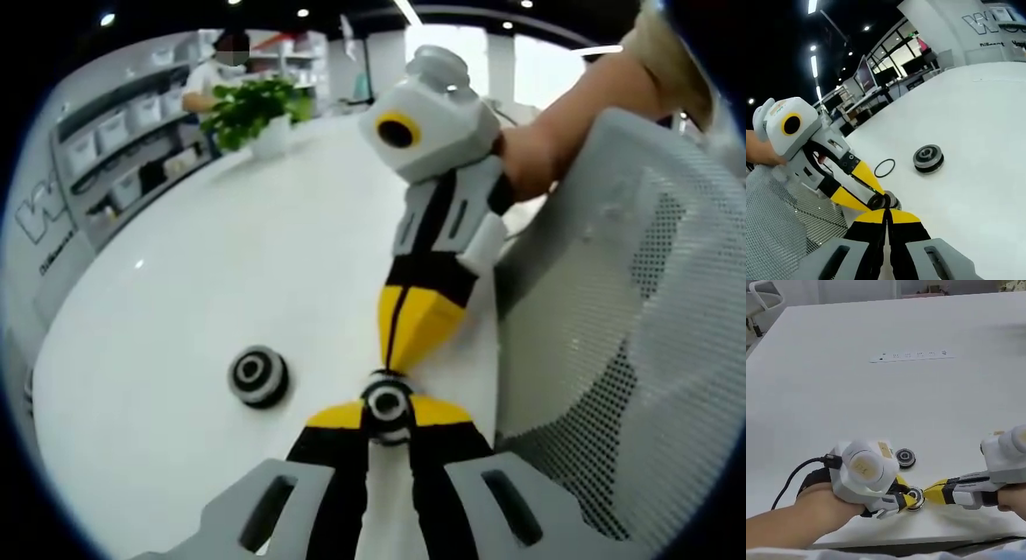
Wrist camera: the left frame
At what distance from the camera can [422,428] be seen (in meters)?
0.081

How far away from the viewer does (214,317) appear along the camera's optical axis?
20.0 cm

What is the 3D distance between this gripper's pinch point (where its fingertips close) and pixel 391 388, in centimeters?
1.3

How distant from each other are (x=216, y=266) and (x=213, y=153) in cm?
154.2

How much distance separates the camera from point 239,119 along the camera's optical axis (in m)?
0.509

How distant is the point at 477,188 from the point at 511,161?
0.050 m

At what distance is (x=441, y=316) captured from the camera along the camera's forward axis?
0.126m

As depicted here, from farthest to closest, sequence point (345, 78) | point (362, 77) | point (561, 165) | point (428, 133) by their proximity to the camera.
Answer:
point (345, 78) → point (362, 77) → point (561, 165) → point (428, 133)

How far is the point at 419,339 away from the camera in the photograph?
0.129 m

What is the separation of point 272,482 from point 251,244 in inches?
11.69

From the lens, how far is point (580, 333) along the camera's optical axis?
136mm

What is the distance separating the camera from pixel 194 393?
0.471ft

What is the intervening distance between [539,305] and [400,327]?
0.446 feet

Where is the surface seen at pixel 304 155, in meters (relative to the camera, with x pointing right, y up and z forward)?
(-0.213, 0.365, 0.596)

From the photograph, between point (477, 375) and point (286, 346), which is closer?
point (477, 375)

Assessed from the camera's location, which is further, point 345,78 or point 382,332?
point 345,78

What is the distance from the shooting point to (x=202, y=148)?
180.4 centimetres

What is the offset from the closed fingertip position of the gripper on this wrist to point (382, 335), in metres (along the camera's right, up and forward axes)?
(-0.003, 0.030, 0.028)

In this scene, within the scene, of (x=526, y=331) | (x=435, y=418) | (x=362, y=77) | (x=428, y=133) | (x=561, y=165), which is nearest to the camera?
(x=435, y=418)

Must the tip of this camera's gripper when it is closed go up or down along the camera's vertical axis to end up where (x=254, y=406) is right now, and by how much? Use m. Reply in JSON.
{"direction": "down", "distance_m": 0.022}

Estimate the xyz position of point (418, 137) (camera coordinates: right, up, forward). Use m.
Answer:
(0.021, 0.085, 0.121)

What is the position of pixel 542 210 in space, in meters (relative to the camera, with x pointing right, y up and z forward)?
(0.142, 0.067, 0.178)

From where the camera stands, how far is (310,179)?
1.407ft

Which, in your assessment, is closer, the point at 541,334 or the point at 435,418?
the point at 435,418

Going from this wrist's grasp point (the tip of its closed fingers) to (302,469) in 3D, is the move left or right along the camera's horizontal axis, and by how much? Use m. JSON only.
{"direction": "left", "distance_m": 0.025}

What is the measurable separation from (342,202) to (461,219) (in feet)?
0.832

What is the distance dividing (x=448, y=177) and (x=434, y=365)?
0.403ft
